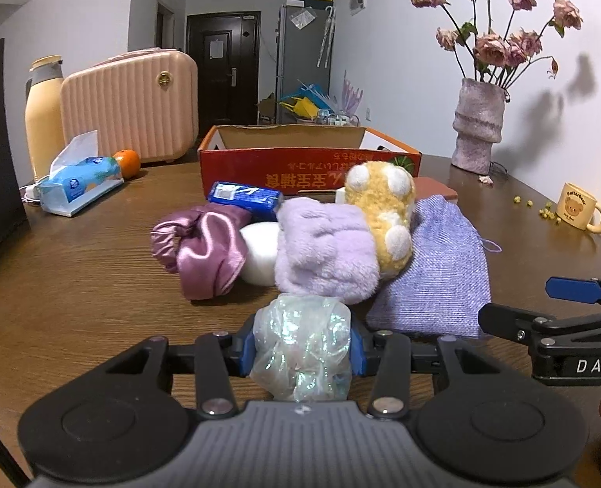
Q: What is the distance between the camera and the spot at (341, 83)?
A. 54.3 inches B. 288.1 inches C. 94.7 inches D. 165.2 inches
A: C.
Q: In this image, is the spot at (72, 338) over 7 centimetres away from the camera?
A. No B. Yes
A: B.
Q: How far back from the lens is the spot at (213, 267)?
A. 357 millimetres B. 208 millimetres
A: B.
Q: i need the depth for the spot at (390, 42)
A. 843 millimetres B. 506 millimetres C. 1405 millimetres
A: C.
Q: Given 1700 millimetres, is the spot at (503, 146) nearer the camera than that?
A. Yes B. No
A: A.
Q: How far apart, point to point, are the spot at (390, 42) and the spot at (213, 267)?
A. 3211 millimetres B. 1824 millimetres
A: B.
